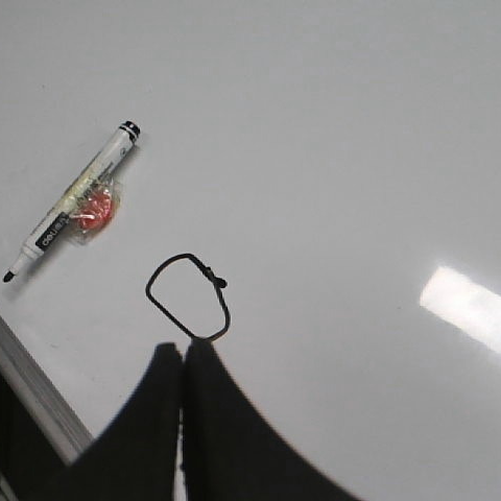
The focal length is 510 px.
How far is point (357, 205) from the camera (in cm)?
30.9
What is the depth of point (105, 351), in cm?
31.8
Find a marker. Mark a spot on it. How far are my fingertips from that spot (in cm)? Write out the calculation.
Where the fingertips would meet: pixel (192, 378), depth ≈ 11.7 cm
Marker: pixel (103, 164), depth ≈ 35.6 cm
Forward = object depth − fingertip depth = 35.6 − 11.7 = 23.9 cm
Right of the fingertips ≈ -6.1 cm
Down from the fingertips ≈ -8.4 cm
Total distance = √(forward² + right² + down²) = √(23.9² + (-6.1)² + (-8.4)²) = 26.1 cm
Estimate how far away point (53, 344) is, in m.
0.329
